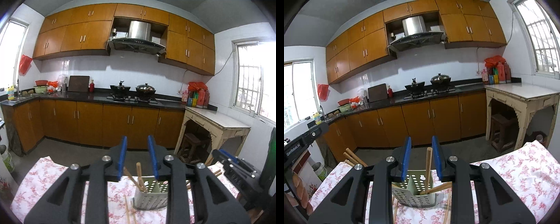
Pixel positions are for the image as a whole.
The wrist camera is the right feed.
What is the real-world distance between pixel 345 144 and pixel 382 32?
78.19 inches

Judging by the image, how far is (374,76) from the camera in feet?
6.207

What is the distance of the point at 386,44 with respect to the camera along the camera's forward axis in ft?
4.392

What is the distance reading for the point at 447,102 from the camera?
1.344 m

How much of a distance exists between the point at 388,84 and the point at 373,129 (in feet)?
2.924

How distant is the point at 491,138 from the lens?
119.6 centimetres

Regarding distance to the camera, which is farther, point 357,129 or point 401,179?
point 357,129

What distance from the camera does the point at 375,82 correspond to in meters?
1.926

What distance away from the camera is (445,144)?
5.060ft

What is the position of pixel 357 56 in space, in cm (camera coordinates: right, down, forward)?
(-112.9, -96.9, 142.2)

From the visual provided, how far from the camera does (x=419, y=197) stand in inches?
8.56

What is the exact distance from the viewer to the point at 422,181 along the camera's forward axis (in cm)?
26.5

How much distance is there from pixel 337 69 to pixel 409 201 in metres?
2.389

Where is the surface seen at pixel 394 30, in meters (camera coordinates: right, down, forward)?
(-0.526, -1.557, 1.556)

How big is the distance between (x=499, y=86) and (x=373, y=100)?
6.910 feet

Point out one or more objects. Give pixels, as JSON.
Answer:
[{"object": "worn cream table", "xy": [522, 96]}]

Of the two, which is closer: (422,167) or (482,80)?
(422,167)

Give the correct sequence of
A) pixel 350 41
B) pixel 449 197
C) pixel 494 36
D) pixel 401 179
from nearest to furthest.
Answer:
pixel 401 179
pixel 449 197
pixel 494 36
pixel 350 41
